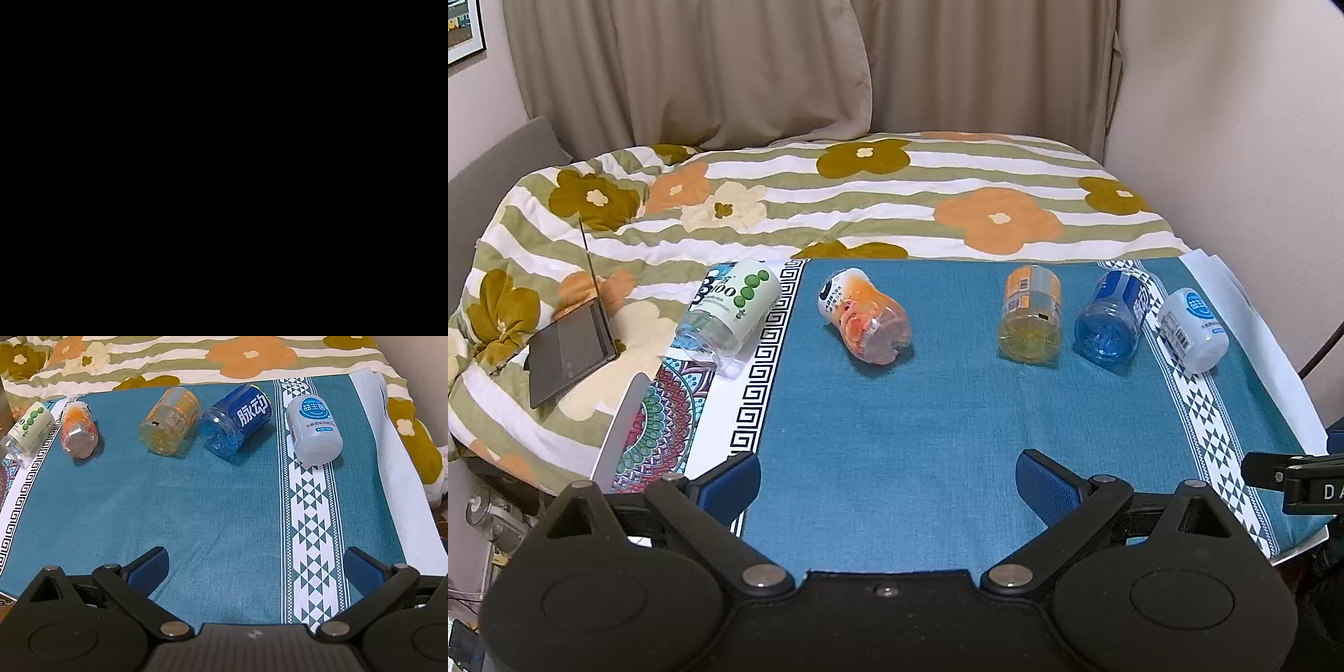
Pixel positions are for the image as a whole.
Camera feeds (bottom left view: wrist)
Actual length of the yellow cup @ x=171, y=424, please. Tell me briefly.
About 9.7 centimetres, I think.

